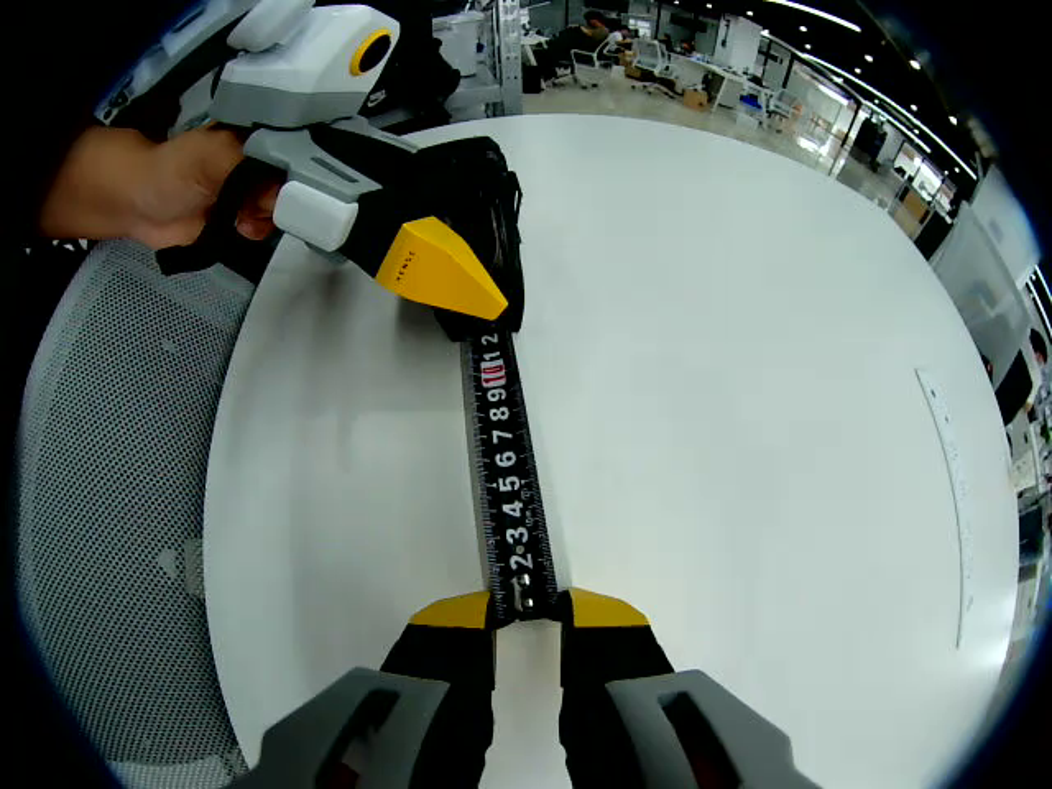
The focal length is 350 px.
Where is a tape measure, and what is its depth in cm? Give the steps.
Location: (513, 530)
Edge pixels: (474, 482), (536, 474)
Size in pixels = √((536 - 474)² + (482 - 474)²) = 63 px
True size ≈ 2.2 cm
Distance from the camera = focal length × true size / size in pixels = 350 × 2.2 / 63 = 12.2 cm
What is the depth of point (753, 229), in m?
0.21
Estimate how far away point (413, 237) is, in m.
0.11
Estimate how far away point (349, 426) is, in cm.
15.4
